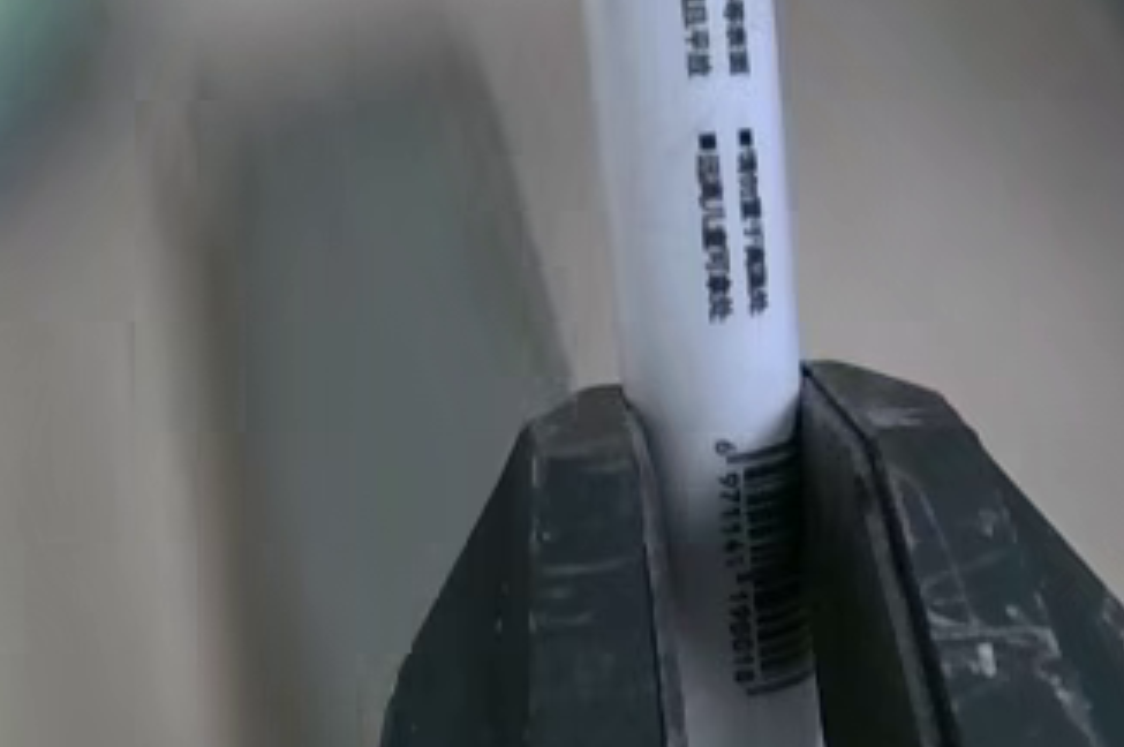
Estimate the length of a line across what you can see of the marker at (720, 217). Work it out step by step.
Real span ≈ 1.2 cm
Edge pixels: (611, 227), (790, 211)
Apparent span = √((790 - 611)² + (227 - 211)²) = 180 px
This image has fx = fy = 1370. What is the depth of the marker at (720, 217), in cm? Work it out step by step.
Depth = focal length · real span / apparent span = 1370 · 1.2 / 180 = 9.1 cm
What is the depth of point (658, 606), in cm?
6.9
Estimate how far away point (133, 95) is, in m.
0.282
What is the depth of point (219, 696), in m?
0.218
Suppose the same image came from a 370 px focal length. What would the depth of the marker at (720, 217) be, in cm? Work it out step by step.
Depth = focal length · real span / apparent span = 370 · 1.2 / 180 = 2.5 cm
